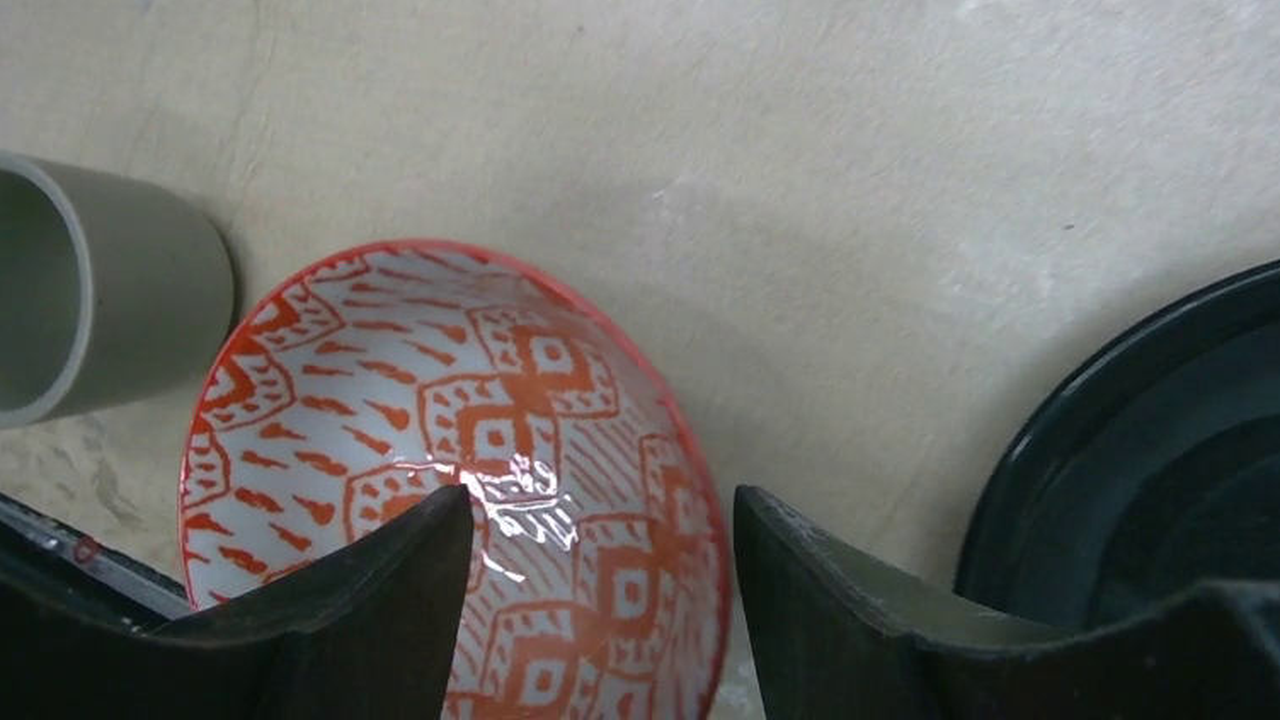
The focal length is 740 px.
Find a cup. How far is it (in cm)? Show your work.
Location: (99, 324)
Endpoints: (68, 165), (68, 414)
Size in the image = 414 - 165 = 249 px
Actual size ≈ 5.9 cm
Distance = focal length × actual size / size in the image = 740 × 5.9 / 249 = 17.5 cm
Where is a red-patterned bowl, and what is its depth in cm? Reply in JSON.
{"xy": [424, 371], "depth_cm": 17.8}
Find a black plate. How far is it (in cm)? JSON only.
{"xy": [1151, 494], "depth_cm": 14.4}
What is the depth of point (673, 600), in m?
0.153
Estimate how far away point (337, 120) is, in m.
0.205
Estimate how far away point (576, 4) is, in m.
0.183
